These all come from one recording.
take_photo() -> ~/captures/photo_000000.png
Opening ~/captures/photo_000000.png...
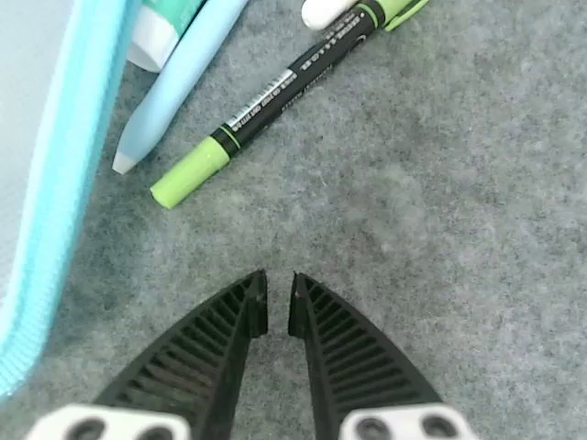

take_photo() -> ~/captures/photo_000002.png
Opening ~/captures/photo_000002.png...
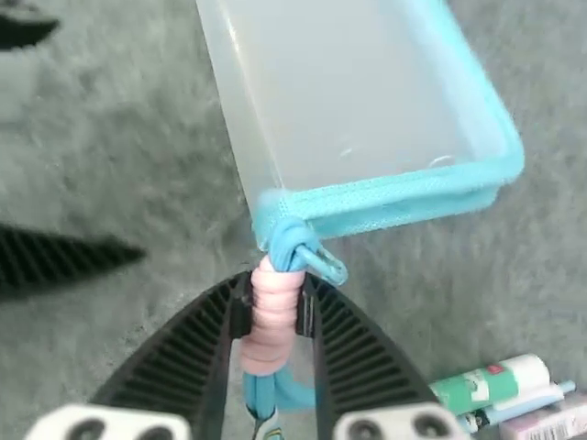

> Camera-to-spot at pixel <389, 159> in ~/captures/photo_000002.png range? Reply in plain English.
The photo places the spot at pixel <389, 159> in ~/captures/photo_000002.png at a depth of 22.3 cm.
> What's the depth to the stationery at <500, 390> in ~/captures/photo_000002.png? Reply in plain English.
Looking through the camera, the stationery at <500, 390> in ~/captures/photo_000002.png is about 23.5 cm away.
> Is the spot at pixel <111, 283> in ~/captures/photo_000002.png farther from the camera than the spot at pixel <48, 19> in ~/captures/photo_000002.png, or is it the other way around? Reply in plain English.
Checking the spot at pixel <111, 283> in ~/captures/photo_000002.png against the spot at pixel <48, 19> in ~/captures/photo_000002.png, the farther from the camera turns out to be the spot at pixel <111, 283> in ~/captures/photo_000002.png.
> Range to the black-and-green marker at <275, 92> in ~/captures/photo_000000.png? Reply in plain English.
Measured from the camera, the black-and-green marker at <275, 92> in ~/captures/photo_000000.png is 14.0 cm away.
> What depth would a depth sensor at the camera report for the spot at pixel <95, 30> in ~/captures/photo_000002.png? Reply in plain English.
The estimated depth of the spot at pixel <95, 30> in ~/captures/photo_000002.png from the camera is 21.8 cm.
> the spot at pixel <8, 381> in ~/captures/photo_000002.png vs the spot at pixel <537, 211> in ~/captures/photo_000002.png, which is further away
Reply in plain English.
Between the spot at pixel <537, 211> in ~/captures/photo_000002.png and the spot at pixel <8, 381> in ~/captures/photo_000002.png, the one that lies farther from the camera is the spot at pixel <537, 211> in ~/captures/photo_000002.png.
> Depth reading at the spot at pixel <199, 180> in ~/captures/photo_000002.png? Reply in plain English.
The spot at pixel <199, 180> in ~/captures/photo_000002.png has a depth from the camera of 22.4 cm.
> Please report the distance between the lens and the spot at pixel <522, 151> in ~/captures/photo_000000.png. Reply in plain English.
Seen from the camera, the spot at pixel <522, 151> in ~/captures/photo_000000.png lies at a depth of 16.4 cm.
